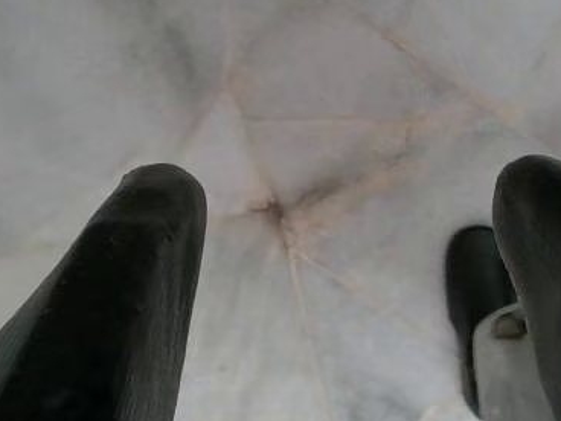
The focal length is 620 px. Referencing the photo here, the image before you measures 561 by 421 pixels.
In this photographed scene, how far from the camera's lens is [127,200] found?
0.084m

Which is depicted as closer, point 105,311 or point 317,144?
point 105,311

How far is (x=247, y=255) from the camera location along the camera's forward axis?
67.1 centimetres

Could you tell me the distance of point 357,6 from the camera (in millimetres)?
642

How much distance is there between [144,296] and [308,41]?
615 mm

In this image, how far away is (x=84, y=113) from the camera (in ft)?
2.264

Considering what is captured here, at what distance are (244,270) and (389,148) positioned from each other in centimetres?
20.1

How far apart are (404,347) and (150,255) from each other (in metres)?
0.610

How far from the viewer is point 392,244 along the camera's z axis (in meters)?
0.647

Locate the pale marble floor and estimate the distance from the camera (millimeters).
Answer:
(323, 25), 648 millimeters

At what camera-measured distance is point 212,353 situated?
68.3cm

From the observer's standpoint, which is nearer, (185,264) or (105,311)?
(105,311)

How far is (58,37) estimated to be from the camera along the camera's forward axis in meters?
0.689

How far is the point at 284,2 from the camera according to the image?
2.141 feet

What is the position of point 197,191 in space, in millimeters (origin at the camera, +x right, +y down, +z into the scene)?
(-13, -3, 100)

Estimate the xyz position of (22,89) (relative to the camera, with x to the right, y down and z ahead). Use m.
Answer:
(-0.289, -0.136, 0.700)

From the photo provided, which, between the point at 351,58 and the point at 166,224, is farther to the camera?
the point at 351,58

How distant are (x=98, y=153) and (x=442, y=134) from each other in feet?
1.225
